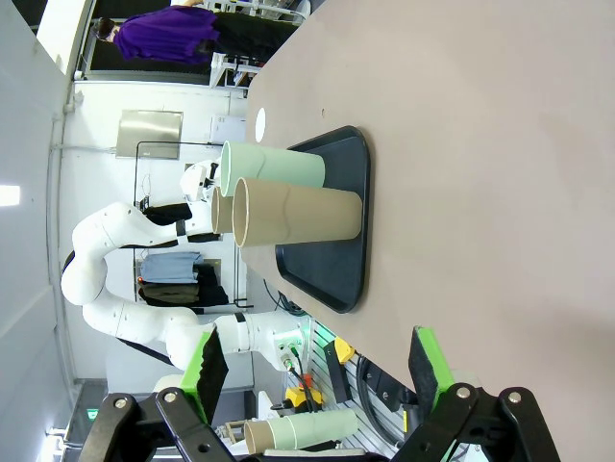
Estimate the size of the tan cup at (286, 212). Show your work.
Real size ≈ 16.9 cm
Edge pixels: (233, 212), (361, 212)
Apparent size = 361 − 233 = 128 px
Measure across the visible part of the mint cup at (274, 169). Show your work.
Real size ≈ 16.6 cm
Edge pixels: (221, 169), (324, 169)
Apparent size = 324 − 221 = 103 px
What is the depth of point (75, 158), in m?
3.496
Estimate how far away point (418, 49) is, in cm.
34.1
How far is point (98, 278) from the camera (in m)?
0.822
